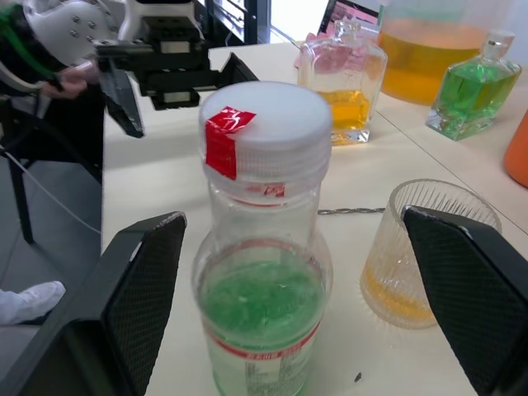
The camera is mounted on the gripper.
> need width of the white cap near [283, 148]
3.6 cm.
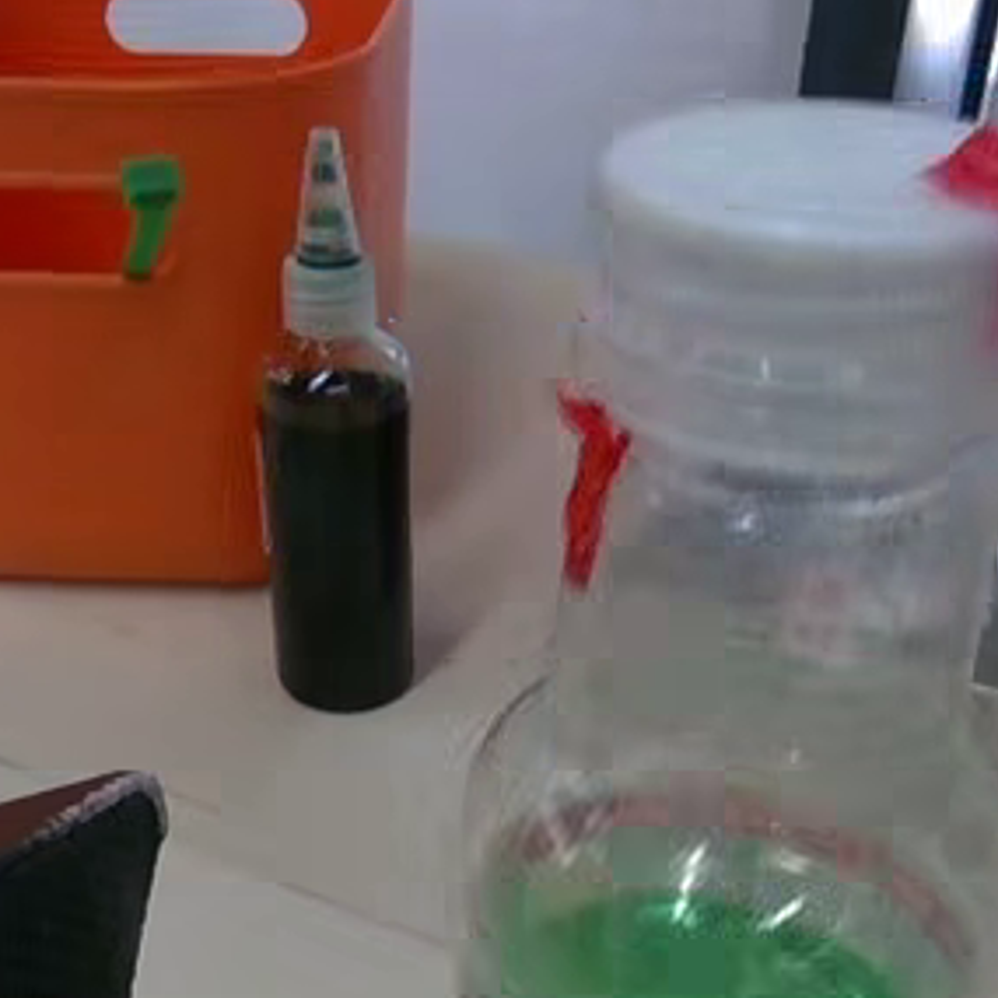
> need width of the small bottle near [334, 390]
3.6 cm.
